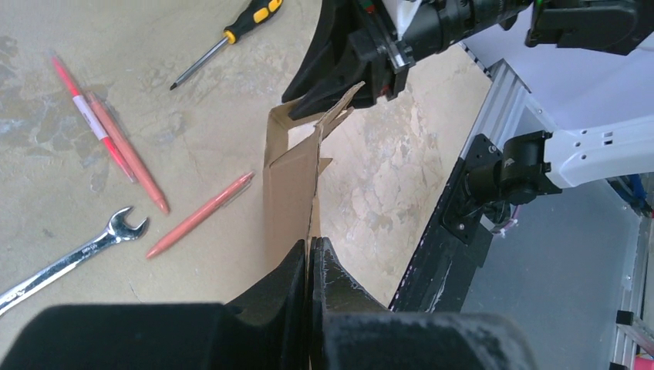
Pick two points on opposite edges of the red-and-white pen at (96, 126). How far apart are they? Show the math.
Real size ≈ 15.5 cm
Edges: (48, 52), (132, 182)
Size in the image = √((132 − 48)² + (182 − 52)²) = 155 px
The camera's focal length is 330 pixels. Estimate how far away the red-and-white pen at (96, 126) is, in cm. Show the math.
Distance = focal length × real size / size in the image = 330 × 15.5 / 155 = 33.0 cm
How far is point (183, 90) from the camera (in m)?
0.386
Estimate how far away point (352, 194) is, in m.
0.464
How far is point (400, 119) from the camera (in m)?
0.531
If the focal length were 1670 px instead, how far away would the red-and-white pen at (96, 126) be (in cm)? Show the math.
Distance = focal length × real size / size in the image = 1670 × 15.5 / 155 = 167.0 cm
